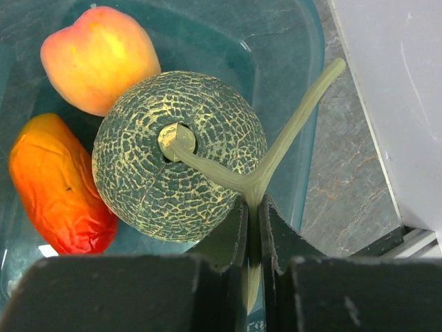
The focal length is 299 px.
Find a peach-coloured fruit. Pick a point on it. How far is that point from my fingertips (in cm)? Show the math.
Where the fingertips would meet: at (255, 201), depth: about 14.9 cm
Peach-coloured fruit: at (98, 59), depth: about 20.3 cm
Forward = object depth - fingertip depth = 20.3 - 14.9 = 5.4 cm
Right of the fingertips: about -10.8 cm
Down from the fingertips: about -9.1 cm
Distance = sqrt(forward^2 + right^2 + down^2) = sqrt(5.4^2 + (-10.8)^2 + (-9.1)^2) = 15.1 cm
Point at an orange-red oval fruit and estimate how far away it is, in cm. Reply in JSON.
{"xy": [60, 183], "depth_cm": 20.9}
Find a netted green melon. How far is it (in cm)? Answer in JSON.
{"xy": [177, 154], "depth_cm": 15.2}
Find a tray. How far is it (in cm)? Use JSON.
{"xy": [284, 42], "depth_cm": 28.2}
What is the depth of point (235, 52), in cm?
31.4
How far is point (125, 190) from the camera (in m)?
0.158
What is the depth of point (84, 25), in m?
0.199
